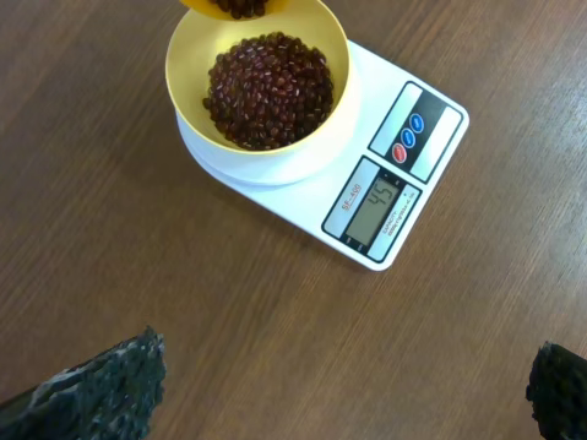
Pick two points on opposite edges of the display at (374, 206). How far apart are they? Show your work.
Physical size ≈ 5.0 cm
Endpoints: (356, 239), (387, 183)
Size in the image = √((387 − 356)² + (239 − 183)²) = 64 px
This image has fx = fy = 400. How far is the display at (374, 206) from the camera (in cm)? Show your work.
Depth = focal length × physical size / size in the image = 400 × 5.0 / 64 = 31.2 cm
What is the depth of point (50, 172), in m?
0.331
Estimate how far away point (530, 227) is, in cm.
33.2
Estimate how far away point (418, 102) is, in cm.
32.3
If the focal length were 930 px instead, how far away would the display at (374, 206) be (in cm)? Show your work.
Depth = focal length × physical size / size in the image = 930 × 5.0 / 64 = 72.7 cm
